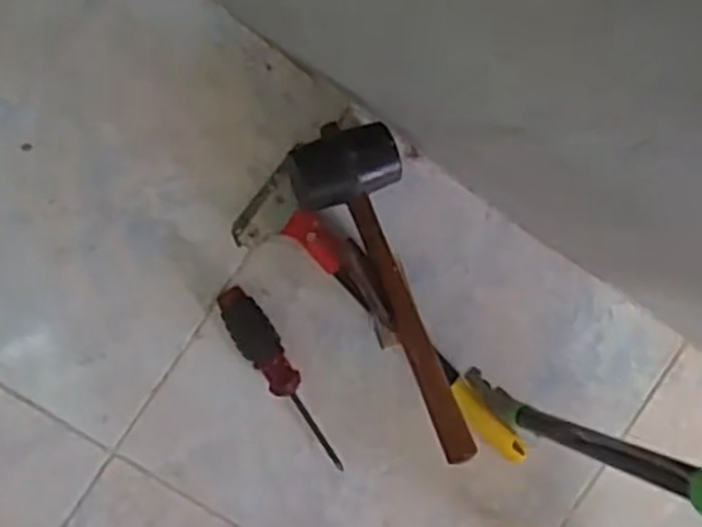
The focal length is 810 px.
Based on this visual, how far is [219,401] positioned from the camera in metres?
0.721

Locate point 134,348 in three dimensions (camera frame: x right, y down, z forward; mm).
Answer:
(-190, 75, 722)

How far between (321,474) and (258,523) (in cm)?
7.4

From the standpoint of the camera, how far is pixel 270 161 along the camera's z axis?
722 millimetres

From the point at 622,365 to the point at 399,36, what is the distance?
374 millimetres

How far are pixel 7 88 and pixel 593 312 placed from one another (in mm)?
555

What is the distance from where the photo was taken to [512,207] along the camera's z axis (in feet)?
2.436

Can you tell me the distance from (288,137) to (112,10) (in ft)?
0.588

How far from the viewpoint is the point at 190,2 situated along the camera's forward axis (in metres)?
0.701

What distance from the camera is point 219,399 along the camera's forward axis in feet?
2.363

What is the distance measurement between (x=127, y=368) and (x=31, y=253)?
128 mm

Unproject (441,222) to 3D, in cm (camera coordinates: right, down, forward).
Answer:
(8.3, -3.7, 73.8)

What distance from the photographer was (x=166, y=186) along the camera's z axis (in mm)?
713

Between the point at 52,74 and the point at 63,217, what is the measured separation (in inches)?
4.72

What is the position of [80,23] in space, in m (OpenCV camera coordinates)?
(-0.226, -0.201, 0.690)

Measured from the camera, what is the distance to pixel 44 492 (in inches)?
28.36

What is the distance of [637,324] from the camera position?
77.2cm

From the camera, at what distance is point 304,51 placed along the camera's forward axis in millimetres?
715
